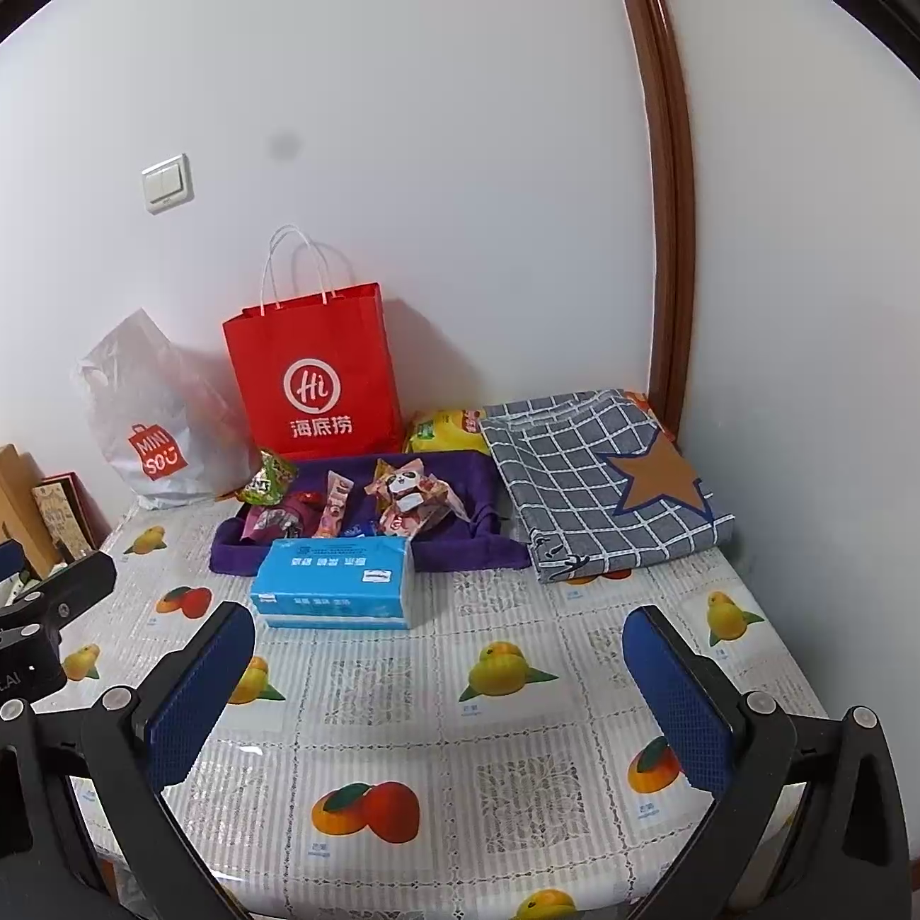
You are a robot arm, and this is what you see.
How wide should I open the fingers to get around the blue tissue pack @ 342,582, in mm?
91 mm, roughly.
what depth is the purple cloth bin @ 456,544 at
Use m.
Around 0.462 m.
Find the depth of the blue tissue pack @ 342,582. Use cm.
39.4 cm or so.
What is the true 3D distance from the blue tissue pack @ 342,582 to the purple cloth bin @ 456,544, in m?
Best guess: 0.131 m.
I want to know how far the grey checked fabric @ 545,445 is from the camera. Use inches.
24.6 in.
